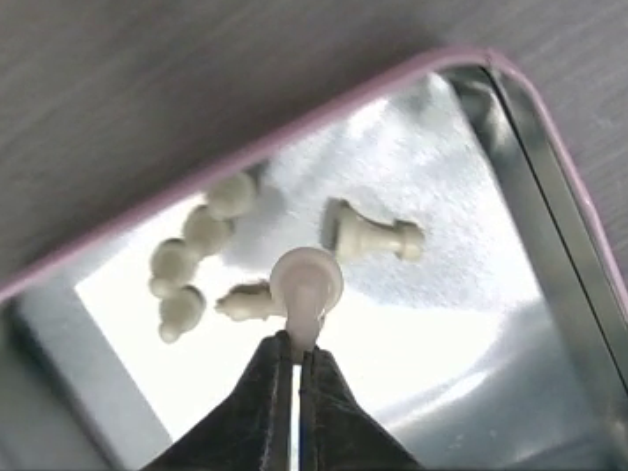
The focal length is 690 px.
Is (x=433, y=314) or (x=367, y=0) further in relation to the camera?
(x=433, y=314)

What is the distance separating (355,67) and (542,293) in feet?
0.315

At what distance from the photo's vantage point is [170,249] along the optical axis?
0.742 feet

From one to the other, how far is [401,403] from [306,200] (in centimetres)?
8.0

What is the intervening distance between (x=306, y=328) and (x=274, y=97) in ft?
0.298

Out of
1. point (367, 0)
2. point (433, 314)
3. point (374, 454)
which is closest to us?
point (374, 454)

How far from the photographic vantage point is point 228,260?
232 mm

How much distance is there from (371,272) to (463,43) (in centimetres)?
7.7

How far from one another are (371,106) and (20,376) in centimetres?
14.7

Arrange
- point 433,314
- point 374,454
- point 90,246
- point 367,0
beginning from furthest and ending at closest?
point 433,314, point 367,0, point 90,246, point 374,454

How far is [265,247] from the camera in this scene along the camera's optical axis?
230 millimetres

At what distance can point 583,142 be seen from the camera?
0.219 metres

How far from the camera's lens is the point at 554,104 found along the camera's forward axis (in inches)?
8.54

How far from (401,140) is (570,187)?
0.065 metres

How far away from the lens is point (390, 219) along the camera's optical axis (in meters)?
0.225

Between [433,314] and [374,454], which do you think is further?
[433,314]

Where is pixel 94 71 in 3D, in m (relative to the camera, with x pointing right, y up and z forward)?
(-0.070, 0.052, 0.221)

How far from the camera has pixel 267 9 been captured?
0.214 m

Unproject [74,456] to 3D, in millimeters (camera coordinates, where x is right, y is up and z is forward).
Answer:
(-84, -78, 238)

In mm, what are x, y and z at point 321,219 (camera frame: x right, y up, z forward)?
(3, 5, 227)

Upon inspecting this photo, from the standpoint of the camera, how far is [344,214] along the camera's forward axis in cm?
21.8

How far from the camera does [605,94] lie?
215 mm

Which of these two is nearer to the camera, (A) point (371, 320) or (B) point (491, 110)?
(B) point (491, 110)
